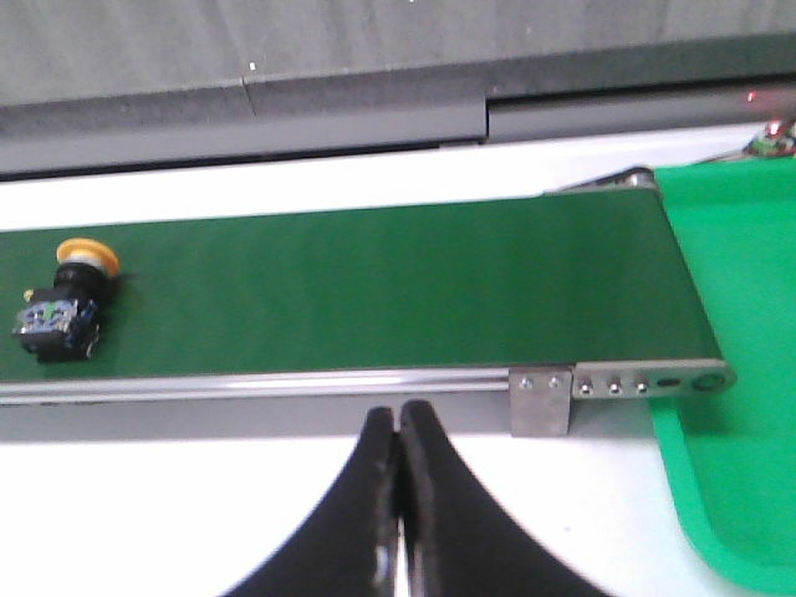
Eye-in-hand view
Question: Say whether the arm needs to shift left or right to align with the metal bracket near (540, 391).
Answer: Should be right.

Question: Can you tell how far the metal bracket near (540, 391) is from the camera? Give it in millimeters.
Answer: That's 331 millimetres.

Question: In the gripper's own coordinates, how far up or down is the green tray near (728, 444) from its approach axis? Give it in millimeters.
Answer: Go 133 millimetres down.

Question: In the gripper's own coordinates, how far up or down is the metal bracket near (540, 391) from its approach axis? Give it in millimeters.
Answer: Move the gripper 99 millimetres down.

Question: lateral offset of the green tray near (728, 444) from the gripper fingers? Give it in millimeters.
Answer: 184 millimetres to the right, roughly.

